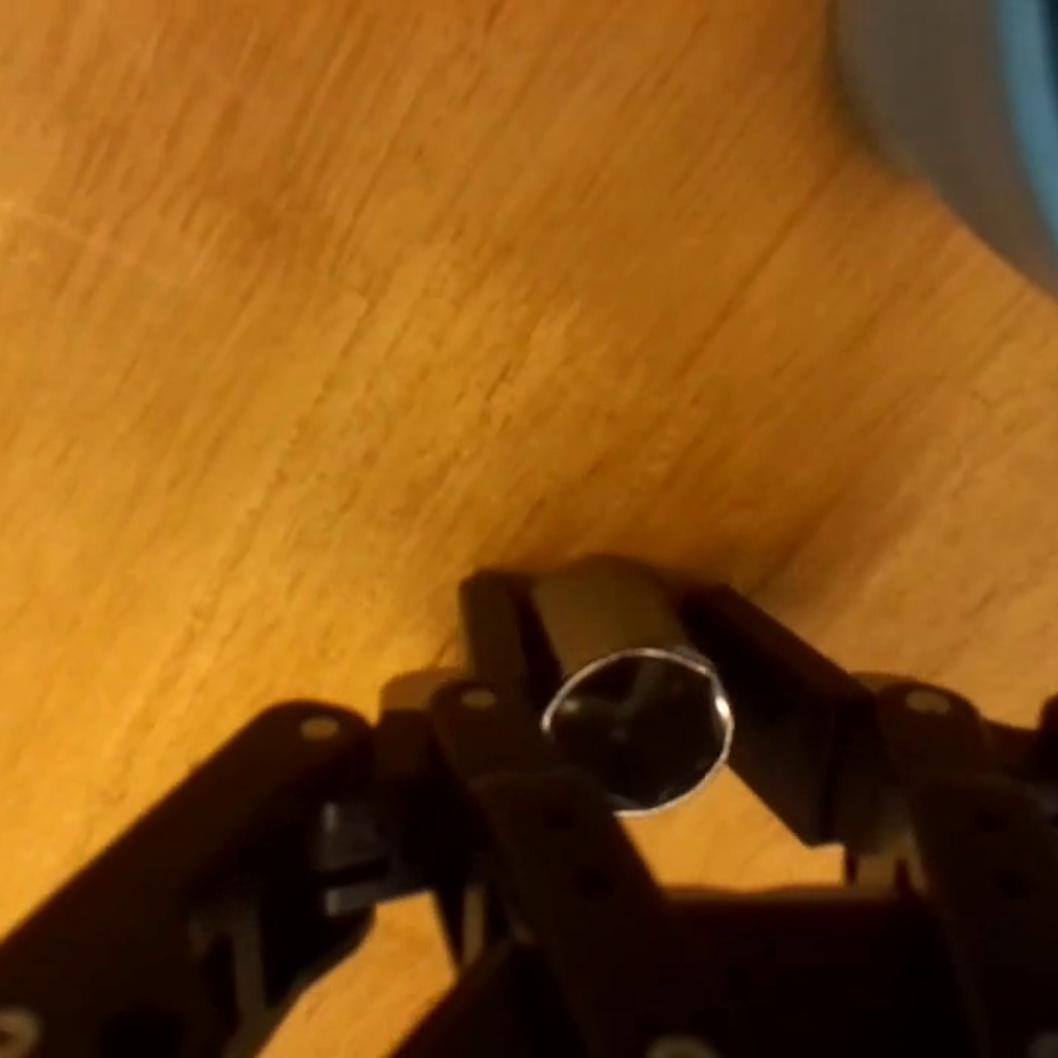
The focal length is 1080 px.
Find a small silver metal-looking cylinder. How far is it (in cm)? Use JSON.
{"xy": [635, 722], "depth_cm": 15.2}
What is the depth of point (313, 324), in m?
0.158
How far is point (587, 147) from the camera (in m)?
0.145
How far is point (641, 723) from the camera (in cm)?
15.2
